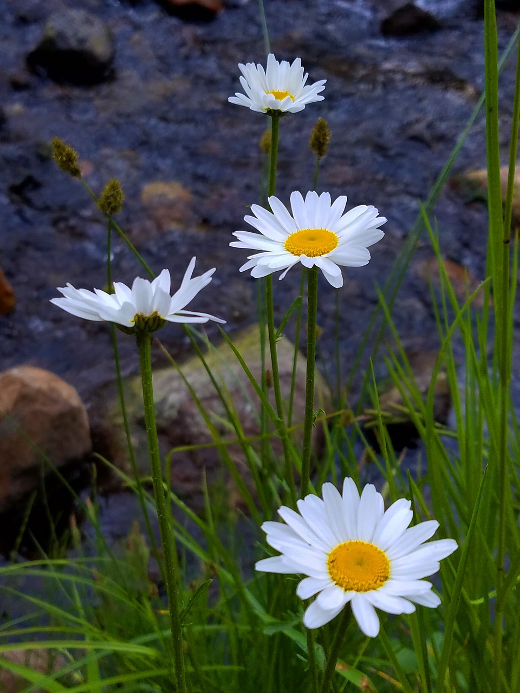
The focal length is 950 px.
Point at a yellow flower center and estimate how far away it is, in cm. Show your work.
Pixel: (358, 566)
Opposite edges: (326, 561), (389, 571)
Apparent span = sqrt((389 - 326)**2 + (571 - 561)**2) = 64 px
True span ~ 1.7 cm
Depth = focal length * true span / apparent span = 950 * 1.7 / 64 = 25.2 cm
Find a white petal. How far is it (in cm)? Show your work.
Pixel: (369, 512)
Opposite edges: (364, 541), (373, 484)
Apparent span = sqrt((373 - 364)**2 + (541 - 484)**2) = 58 px
True span ~ 1.6 cm
Depth = focal length * true span / apparent span = 950 * 1.6 / 58 = 26.2 cm
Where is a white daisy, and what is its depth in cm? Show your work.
Pixel: (356, 554)
Opposite edges: (262, 528), (435, 571)
Apparent span = sqrt((435 - 262)**2 + (571 - 528)**2) = 178 px
True span ~ 4.9 cm
Depth = focal length * true span / apparent span = 950 * 4.9 / 178 = 26.2 cm
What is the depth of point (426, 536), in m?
0.265
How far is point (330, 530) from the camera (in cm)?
27.2
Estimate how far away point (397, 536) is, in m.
0.271
